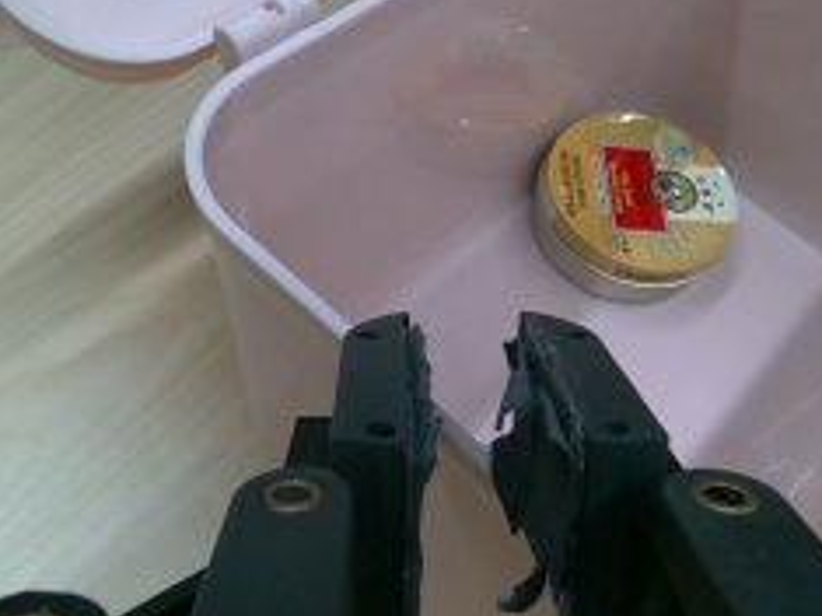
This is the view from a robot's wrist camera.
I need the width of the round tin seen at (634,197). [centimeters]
Approx. 6.7 cm.
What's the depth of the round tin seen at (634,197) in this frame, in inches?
Approx. 10.4 in.
